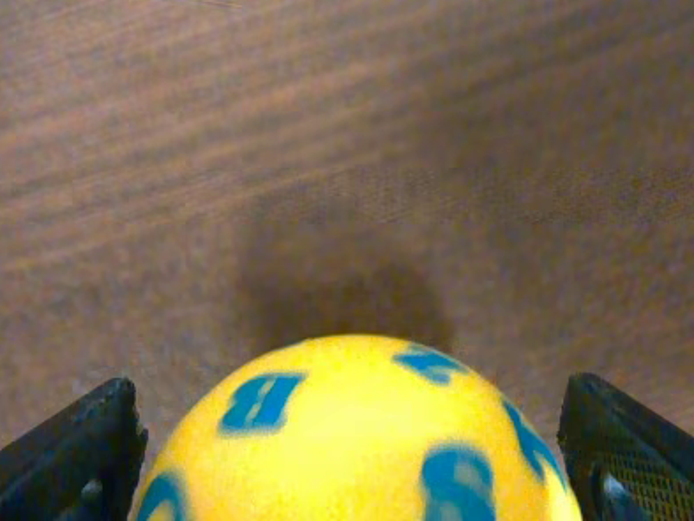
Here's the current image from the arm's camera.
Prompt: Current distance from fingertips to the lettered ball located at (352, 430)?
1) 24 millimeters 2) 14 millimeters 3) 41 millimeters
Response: 1

